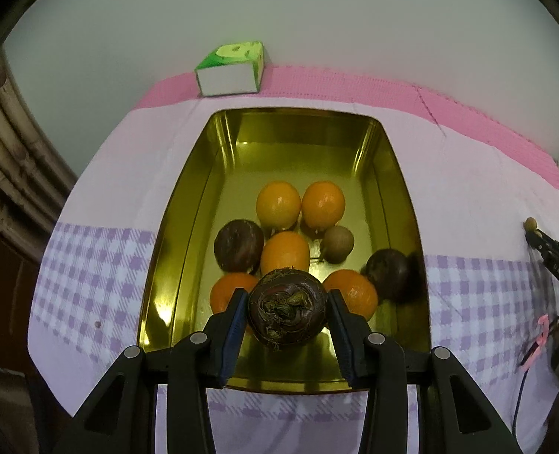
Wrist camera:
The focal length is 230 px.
Question: Judging by depth only, is the surface at <121, 197> nearer to the viewer than the surface at <183, 109>? Write 1 for yes and 0 for no.
Answer: 1

Question: From where this photo was taken, how far away is the surface at <398, 182>? Roughly is fine.
Answer: Approximately 16 cm.

Question: Compared with the surface at <370, 60>, is the surface at <159, 251> closer to the camera? Write 1 for yes and 0 for no.
Answer: 1

Question: How far are the surface at <121, 197> and the surface at <420, 76> from each other? Roughly is fine.
Answer: They're about 57 cm apart.

